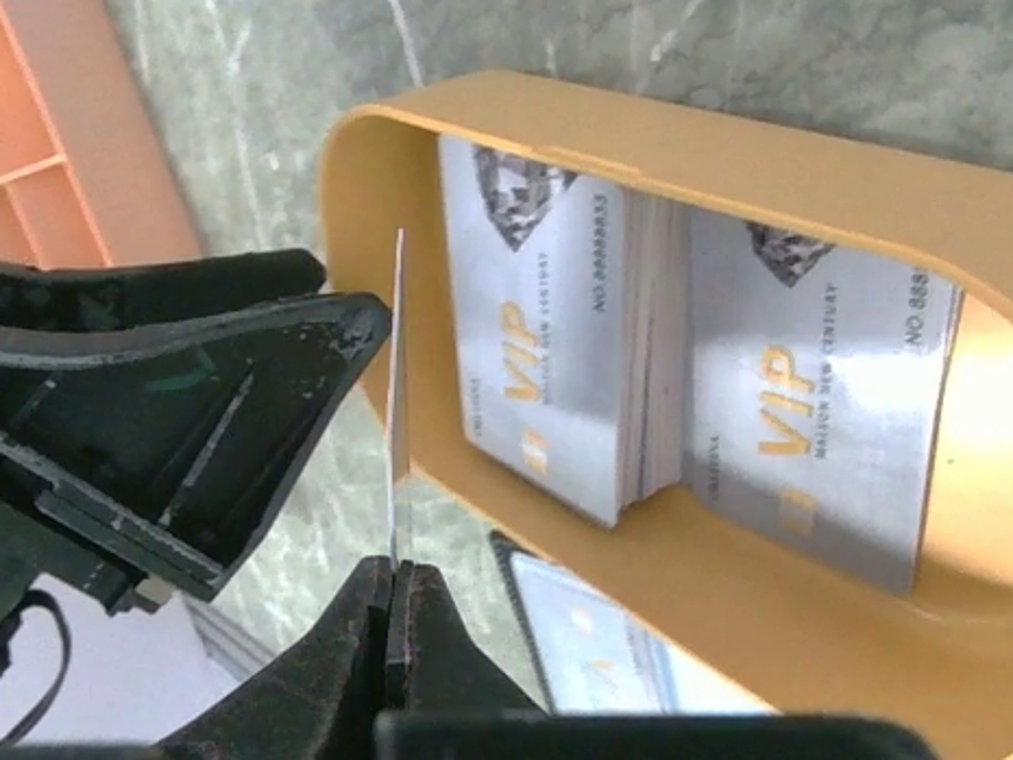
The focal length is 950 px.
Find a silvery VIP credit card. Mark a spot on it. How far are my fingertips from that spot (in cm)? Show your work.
Where the fingertips would meet: at (403, 578), depth ≈ 14.9 cm
Silvery VIP credit card: at (824, 321), depth ≈ 18.1 cm
Ahead = object depth - fingertip depth = 18.1 - 14.9 = 3.2 cm
Right of the fingertips ≈ 8.0 cm
Down from the fingertips ≈ -4.5 cm
Total distance = sqrt(ahead^2 + right^2 + down^2) = sqrt(3.2^2 + 8.0^2 + (-4.5)^2) = 9.7 cm
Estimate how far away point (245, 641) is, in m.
0.719
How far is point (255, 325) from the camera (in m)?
0.224
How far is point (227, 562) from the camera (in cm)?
23.2
